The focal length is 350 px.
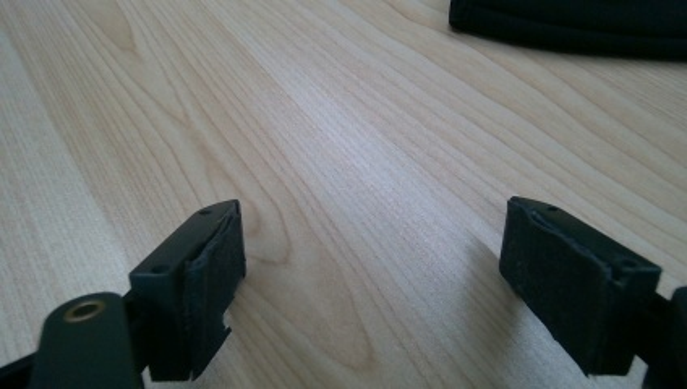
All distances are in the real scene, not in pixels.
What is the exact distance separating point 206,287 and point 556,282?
0.231ft

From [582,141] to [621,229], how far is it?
0.114 ft

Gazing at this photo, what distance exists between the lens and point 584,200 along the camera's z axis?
0.380ft

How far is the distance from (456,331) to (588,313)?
3.7 cm

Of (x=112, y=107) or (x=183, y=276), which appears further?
(x=112, y=107)

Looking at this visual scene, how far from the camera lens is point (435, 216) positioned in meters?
0.113

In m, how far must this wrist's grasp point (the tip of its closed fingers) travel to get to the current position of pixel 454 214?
0.027

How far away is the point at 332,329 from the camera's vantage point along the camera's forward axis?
0.095 meters

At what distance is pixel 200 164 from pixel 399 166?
69mm

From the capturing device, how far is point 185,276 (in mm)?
61

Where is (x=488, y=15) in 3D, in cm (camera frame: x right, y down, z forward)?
(6.1, -7.5, 14.6)

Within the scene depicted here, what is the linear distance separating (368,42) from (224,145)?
7.8 centimetres

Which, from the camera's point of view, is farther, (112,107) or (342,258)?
(112,107)

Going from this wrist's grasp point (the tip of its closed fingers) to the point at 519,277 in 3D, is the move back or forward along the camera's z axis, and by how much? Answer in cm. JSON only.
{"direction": "back", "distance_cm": 2.8}

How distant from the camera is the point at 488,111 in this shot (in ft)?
0.442

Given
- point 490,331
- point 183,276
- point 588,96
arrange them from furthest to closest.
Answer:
point 588,96
point 490,331
point 183,276

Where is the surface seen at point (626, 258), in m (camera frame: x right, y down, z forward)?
(0.050, 0.011, 0.061)

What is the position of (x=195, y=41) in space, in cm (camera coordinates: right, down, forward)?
(-6.4, -6.8, 15.4)

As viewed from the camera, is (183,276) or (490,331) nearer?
(183,276)

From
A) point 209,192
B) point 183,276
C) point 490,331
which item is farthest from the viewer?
point 209,192

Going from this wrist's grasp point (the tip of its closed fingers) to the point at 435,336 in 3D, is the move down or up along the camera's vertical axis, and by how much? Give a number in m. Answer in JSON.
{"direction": "down", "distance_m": 0.030}

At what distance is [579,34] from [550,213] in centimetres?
10.6

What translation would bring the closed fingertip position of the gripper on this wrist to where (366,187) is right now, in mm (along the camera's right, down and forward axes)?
(-1, -11, 5)

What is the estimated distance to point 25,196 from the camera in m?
0.114

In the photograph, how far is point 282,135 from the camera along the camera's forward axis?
128mm

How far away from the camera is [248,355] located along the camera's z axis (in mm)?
92

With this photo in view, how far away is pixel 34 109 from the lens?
13.3 cm
